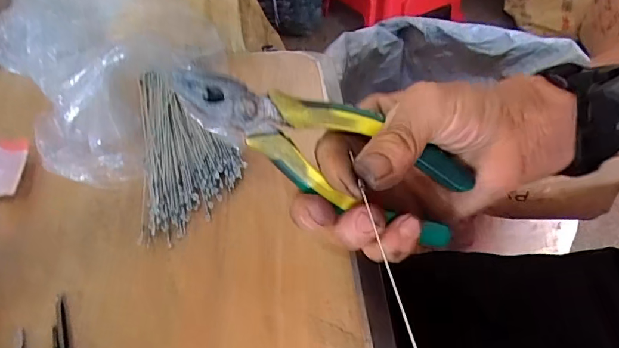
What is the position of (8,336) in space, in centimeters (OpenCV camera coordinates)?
(-16.2, 8.8, 24.0)

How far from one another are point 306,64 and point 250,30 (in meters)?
0.08

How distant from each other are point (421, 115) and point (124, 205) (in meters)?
0.20

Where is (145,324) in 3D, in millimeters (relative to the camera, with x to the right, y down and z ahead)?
(-90, 83, 246)

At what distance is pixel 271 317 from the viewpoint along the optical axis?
247 millimetres

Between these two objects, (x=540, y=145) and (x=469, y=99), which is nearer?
(x=469, y=99)

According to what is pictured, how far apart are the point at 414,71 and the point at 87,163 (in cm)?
53.9

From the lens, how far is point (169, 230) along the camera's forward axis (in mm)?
280

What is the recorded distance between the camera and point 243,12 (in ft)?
1.45

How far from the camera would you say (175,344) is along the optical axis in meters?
0.24

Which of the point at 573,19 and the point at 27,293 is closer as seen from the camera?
the point at 27,293

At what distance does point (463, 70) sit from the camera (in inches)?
27.30

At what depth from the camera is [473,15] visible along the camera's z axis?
5.870ft

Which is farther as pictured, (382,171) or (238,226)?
(238,226)

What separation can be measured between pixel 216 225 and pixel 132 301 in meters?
0.07

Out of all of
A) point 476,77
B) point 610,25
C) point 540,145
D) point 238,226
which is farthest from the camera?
point 610,25

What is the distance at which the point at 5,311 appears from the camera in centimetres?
25.0

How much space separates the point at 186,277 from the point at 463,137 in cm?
17.3

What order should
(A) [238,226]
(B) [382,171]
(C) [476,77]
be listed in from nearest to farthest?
(B) [382,171] → (A) [238,226] → (C) [476,77]

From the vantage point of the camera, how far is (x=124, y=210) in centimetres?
29.5

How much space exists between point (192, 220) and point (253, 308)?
0.242 ft

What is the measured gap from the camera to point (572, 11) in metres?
1.54

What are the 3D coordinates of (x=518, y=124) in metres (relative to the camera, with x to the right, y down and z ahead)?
(0.110, -0.026, 0.235)
